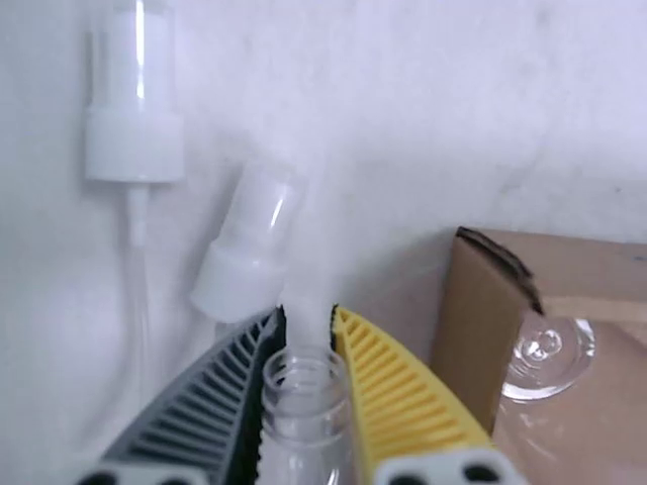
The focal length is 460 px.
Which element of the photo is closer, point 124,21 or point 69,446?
point 124,21

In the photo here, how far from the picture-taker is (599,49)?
132 millimetres

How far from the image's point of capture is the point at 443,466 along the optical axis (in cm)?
7.0

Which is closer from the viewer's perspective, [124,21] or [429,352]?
[124,21]

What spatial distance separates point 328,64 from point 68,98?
0.072 m

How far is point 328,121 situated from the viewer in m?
0.135

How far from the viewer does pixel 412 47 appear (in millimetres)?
130

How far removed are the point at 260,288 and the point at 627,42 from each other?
12.7 cm

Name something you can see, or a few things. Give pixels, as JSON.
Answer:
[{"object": "uncapped bottle", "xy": [302, 419]}]

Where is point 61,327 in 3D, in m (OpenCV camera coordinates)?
(-0.082, 0.029, 0.149)

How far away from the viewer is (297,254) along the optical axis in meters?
0.148

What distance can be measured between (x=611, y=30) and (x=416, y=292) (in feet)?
0.313

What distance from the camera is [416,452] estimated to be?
0.255 feet

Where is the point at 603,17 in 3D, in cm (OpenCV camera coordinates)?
(8.1, -6.2, 12.9)

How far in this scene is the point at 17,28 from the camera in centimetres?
12.1

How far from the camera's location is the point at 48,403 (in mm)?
159
